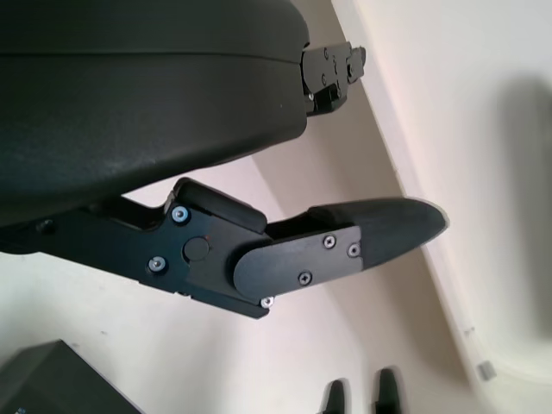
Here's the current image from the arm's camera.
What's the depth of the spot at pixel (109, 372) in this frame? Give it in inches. 9.0 inches.
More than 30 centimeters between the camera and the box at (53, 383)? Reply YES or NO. NO.
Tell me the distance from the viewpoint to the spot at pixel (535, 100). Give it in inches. 13.8 inches.
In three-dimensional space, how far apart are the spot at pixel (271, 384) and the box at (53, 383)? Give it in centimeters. 25.6 centimeters.
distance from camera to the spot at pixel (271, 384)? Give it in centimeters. 37.0 centimeters.
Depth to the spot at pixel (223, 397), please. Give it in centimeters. 30.8 centimeters.
